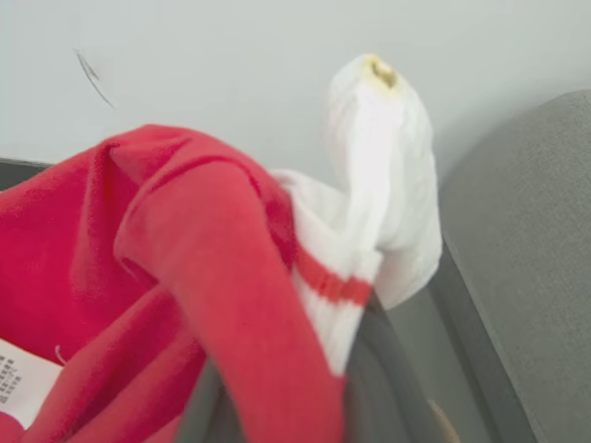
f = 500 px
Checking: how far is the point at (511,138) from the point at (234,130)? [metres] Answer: 0.300 m
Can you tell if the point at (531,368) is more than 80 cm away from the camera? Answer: no
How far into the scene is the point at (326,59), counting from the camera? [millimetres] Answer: 486 mm
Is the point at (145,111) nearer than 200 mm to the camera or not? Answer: no
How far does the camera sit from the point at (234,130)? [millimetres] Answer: 542 mm
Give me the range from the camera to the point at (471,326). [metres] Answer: 0.562 m
